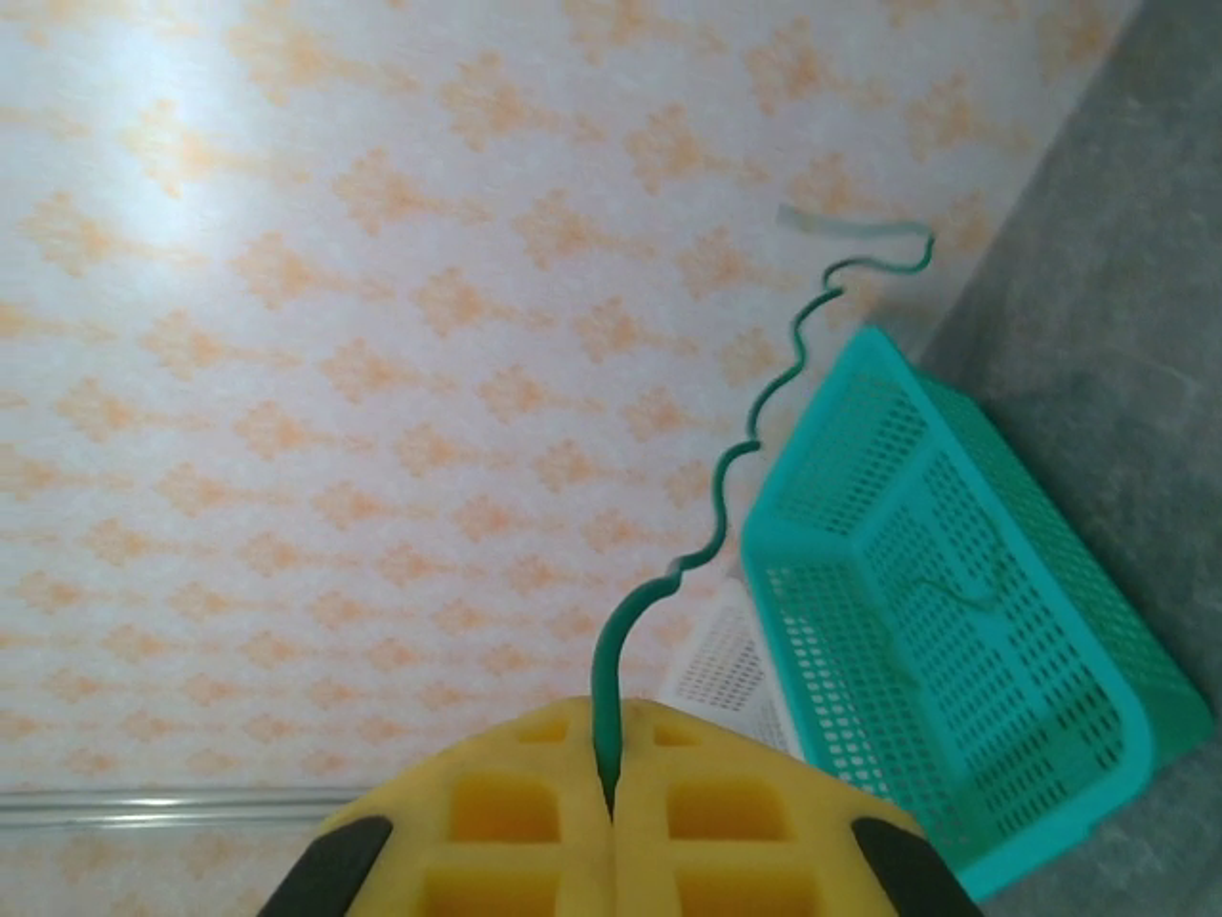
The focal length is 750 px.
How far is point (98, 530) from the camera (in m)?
0.634
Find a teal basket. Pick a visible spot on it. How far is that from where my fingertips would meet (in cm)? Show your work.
Where the fingertips would meet: at (621, 733), depth ~ 9.3 cm
Teal basket: at (969, 673), depth ~ 55.4 cm
Ahead = object depth - fingertip depth = 55.4 - 9.3 = 46.1 cm
Right of the fingertips ~ 26.1 cm
Down from the fingertips ~ 13.0 cm
Straight-line distance = sqrt(ahead**2 + right**2 + down**2) = sqrt(46.1**2 + 26.1**2 + 13.0**2) = 54.5 cm
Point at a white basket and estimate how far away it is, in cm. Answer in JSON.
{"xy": [722, 682], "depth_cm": 82.3}
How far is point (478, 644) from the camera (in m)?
0.810
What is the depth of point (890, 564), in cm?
65.3
